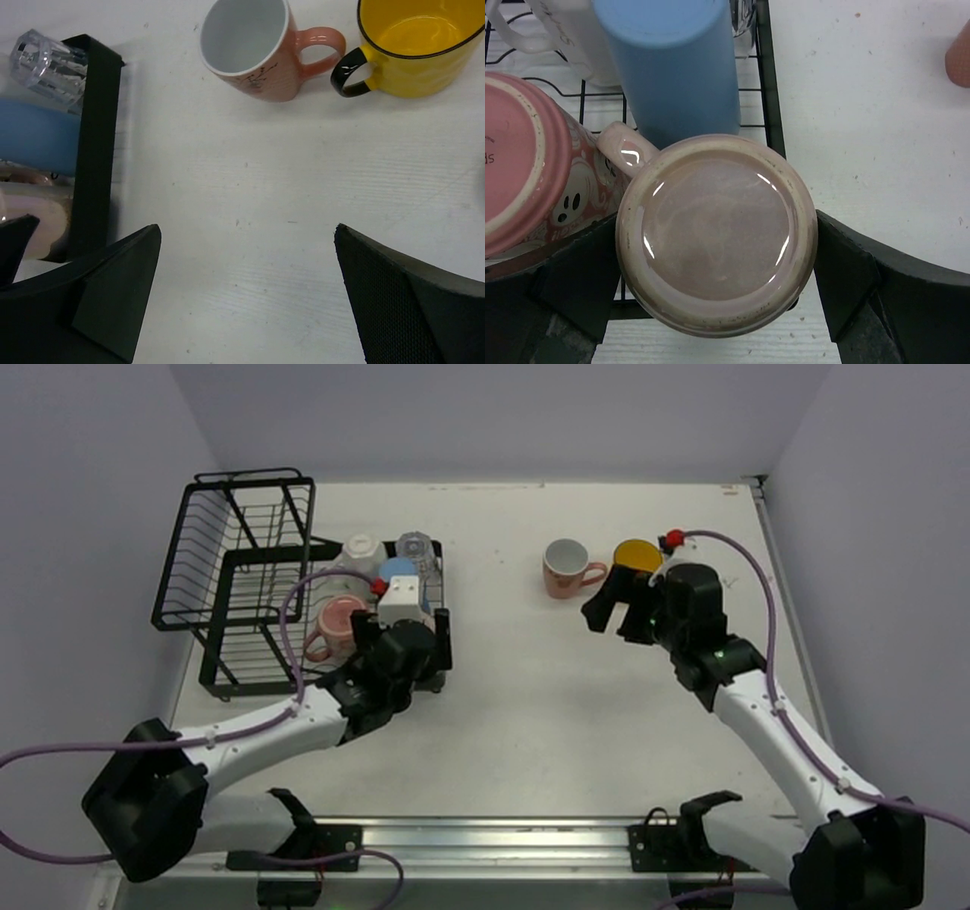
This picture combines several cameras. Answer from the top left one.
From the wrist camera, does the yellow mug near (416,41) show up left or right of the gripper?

Should be right.

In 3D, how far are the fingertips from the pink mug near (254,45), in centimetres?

Close to 18.3cm.

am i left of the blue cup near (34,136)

Nope

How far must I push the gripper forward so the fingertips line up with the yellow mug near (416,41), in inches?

Around 7.6in to go.

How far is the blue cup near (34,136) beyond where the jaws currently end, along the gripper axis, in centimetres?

Roughly 17.1cm ahead of the tips.

